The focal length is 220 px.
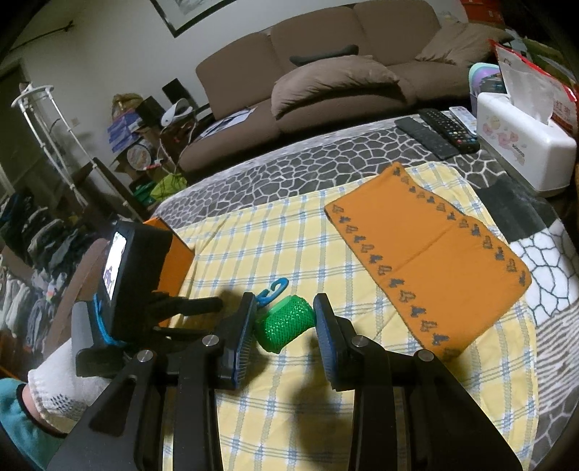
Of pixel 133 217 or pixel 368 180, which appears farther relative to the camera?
pixel 133 217

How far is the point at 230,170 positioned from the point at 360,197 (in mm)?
392

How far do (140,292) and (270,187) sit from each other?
0.319 metres

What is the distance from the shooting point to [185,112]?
3.555ft

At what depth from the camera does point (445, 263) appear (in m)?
0.158

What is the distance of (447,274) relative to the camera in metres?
0.151

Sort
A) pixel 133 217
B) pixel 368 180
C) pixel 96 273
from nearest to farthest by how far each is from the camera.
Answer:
pixel 368 180, pixel 96 273, pixel 133 217

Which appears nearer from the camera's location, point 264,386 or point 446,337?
point 446,337

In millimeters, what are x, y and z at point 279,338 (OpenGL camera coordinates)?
(-3, -49, -104)

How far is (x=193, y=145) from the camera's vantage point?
1.057 metres

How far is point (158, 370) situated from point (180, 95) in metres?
1.920

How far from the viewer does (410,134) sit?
1.058 ft

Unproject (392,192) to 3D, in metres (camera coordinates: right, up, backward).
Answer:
(0.129, 0.057, -0.240)

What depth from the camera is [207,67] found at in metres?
1.174

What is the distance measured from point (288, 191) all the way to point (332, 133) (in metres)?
0.211

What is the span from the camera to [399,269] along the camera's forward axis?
0.181m

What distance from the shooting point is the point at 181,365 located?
6.3 centimetres
